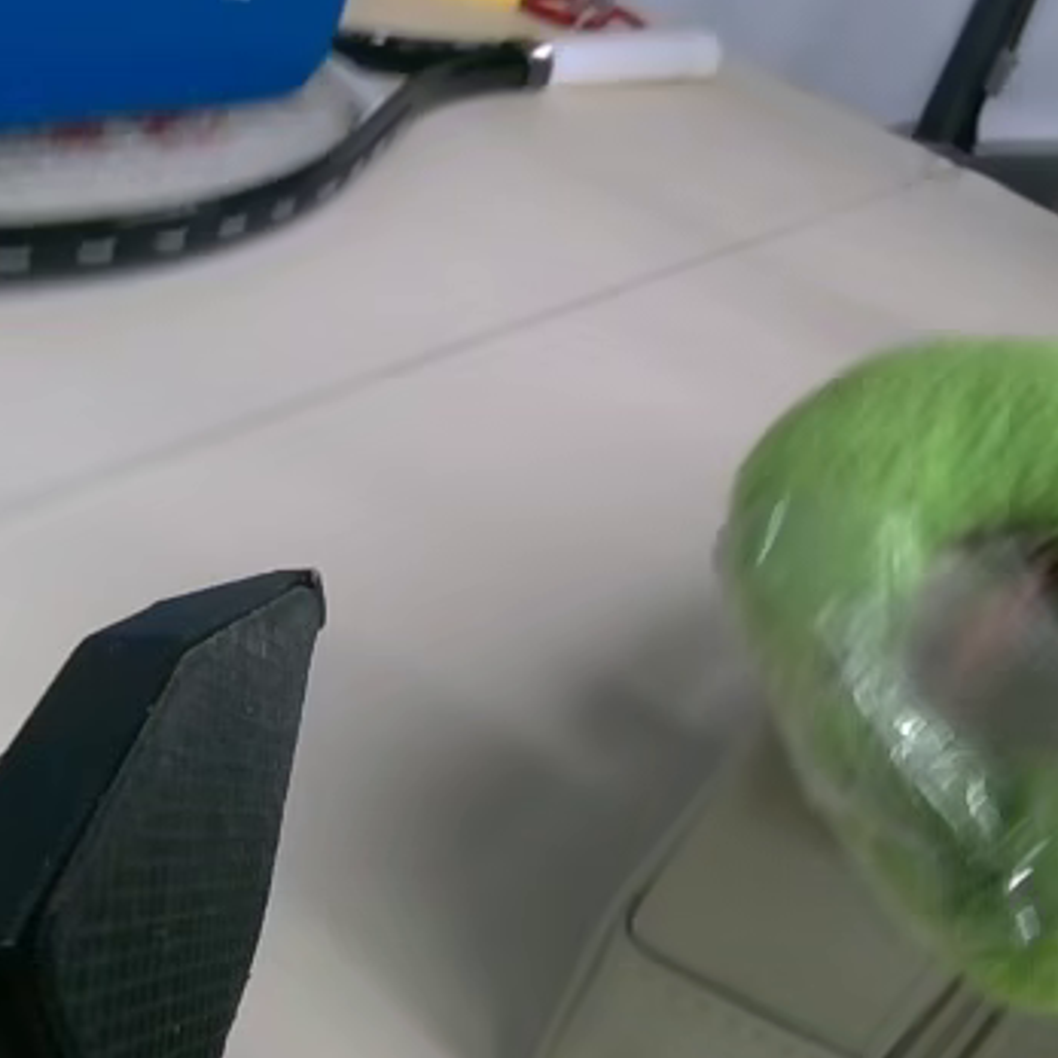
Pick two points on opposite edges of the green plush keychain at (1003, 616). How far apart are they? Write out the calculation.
True size: about 6.1 cm
Edges: (942, 945), (1054, 346)
Size in the image = sqrt((1054 - 942)^2 + (945 - 346)^2) = 609 px
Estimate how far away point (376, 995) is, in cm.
21.6
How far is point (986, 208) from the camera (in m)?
0.799
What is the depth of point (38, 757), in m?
0.067
